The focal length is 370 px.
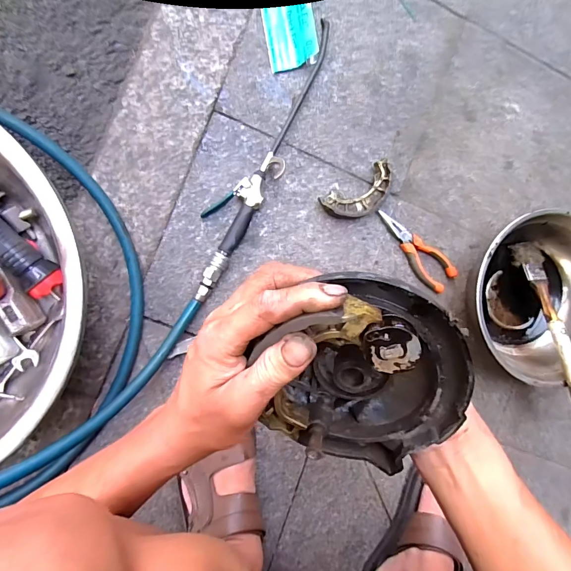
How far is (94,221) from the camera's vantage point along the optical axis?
49.7 cm

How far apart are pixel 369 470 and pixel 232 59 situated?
2.043ft

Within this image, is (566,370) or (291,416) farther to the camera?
(566,370)

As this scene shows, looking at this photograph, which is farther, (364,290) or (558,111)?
(558,111)

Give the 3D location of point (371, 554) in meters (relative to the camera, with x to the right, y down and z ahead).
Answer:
(0.125, 0.391, 0.539)

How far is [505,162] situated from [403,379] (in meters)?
0.500

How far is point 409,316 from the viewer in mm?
234

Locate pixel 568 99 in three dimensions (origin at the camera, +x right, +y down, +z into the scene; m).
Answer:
(0.460, -0.302, 0.604)

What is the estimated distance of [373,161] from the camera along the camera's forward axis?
556mm

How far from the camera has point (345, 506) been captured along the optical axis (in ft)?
1.772

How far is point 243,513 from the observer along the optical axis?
0.447m

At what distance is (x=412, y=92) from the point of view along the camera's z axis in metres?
0.566

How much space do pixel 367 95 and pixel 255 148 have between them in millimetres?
191

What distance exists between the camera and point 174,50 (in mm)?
506

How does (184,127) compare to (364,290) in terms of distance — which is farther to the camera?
(184,127)

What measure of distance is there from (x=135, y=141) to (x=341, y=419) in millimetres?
439

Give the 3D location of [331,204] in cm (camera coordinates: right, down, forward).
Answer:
(6.5, -11.5, 52.8)

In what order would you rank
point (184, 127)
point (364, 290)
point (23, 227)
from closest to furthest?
point (364, 290) < point (23, 227) < point (184, 127)

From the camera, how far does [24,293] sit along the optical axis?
1.460 feet

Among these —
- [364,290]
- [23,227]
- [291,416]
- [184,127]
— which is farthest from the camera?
[184,127]

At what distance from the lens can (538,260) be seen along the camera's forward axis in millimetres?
580

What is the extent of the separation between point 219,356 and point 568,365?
1.785ft

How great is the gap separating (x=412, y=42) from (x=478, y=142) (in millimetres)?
183
